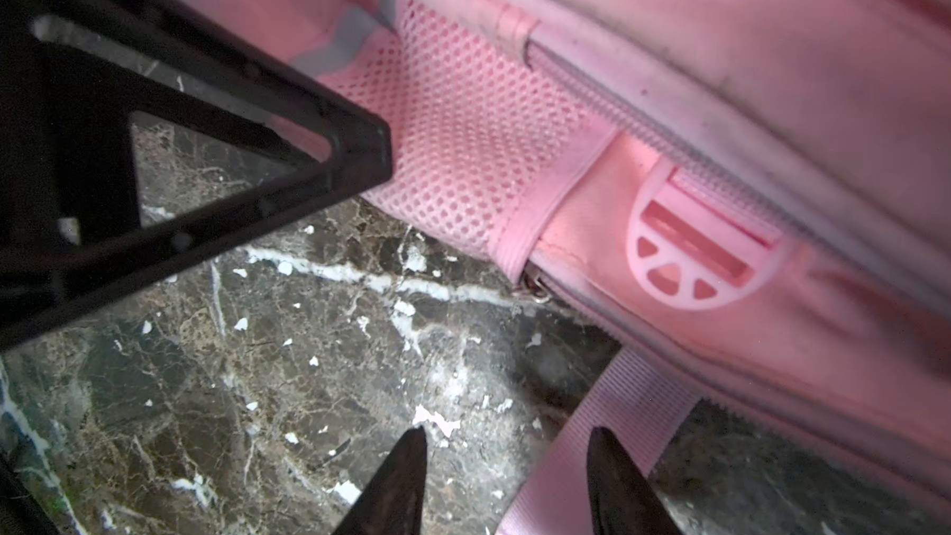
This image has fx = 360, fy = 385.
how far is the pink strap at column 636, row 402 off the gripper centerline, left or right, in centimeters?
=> 4.3 centimeters right.
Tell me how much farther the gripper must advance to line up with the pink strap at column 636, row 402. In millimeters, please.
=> About 17 millimeters.
